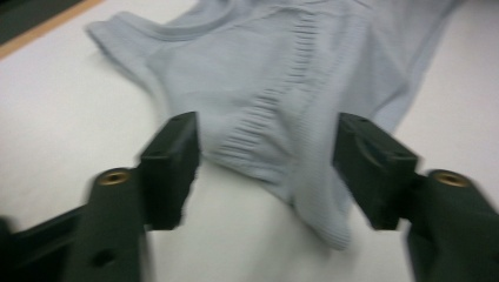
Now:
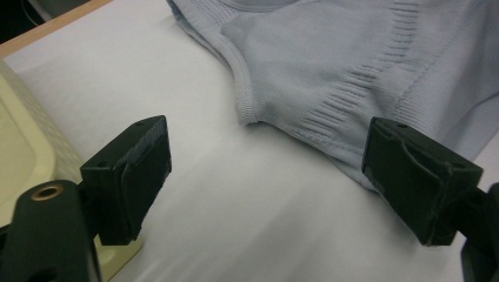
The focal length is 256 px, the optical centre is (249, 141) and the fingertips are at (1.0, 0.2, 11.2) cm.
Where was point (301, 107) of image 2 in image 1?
[217, 136]
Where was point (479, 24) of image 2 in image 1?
[362, 42]
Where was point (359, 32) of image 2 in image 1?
[267, 55]
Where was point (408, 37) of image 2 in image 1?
[307, 57]
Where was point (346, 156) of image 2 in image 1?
[265, 175]
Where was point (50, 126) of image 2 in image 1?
out of view
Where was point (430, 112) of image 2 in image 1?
[321, 129]
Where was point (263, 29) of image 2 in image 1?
[182, 61]
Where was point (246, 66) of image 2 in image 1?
[167, 99]
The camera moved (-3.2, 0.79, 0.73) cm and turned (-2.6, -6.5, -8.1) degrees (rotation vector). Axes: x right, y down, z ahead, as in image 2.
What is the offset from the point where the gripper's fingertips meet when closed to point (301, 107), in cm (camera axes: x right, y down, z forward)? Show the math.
In image 1: (217, 136)
Lens distortion: small
Corrected for the turn = (217, 136) rotated by (2.6, 6.5, 8.1) degrees = (248, 122)
Shift in x = 248 - 301 = -53 px
Pixels from centre = 248 - 249 = -1 px
Depth = (focal length * move right - pixels from centre * move ahead) / shift = (256 * (-3.2) - (-1) * 0.73) / (-53) = (-819.2 - (-0.73)) / (-53) = -818.47 / (-53) = 15.4 cm
Right of the camera = (x - centre x) * depth / focal length = (301 - 249) * 15.4 / 256 = 3.1 cm
Down from the camera = (y - centre y) * depth / focal length = (107 - 141) * 15.4 / 256 = -2.0 cm
Offset = (right, down, depth) - fingertips = (3.1, -2.0, 15.4) - (1.0, 0.2, 11.2) = (2.1, -2.2, 4.2) cm
Would the fingertips close on that exact spot? no
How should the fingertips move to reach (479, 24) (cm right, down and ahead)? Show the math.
In image 1: (362, 42)
Lens distortion: small
Corrected for the turn = (362, 42) rotated by (2.6, 6.5, 8.1) degrees = (416, 42)
Shift in x = 416 - 479 = -63 px
Pixels from centre = 416 - 249 = 167 px
Depth = (focal length * move right - pixels from centre * move ahead) / shift = (256 * (-3.2) - 167 * 0.73) / (-63) = (-819.2 - 121.91) / (-63) = -941.11 / (-63) = 14.9 cm
Right of the camera = (x - centre x) * depth / focal length = (479 - 249) * 14.9 / 256 = 13.4 cm
Down from the camera = (y - centre y) * depth / focal length = (24 - 141) * 14.9 / 256 = -6.8 cm
Offset = (right, down, depth) - fingertips = (13.4, -6.8, 14.9) - (1.0, 0.2, 11.2) = (12.4, -7.0, 3.7) cm
Would the fingertips close on that exact spot? no
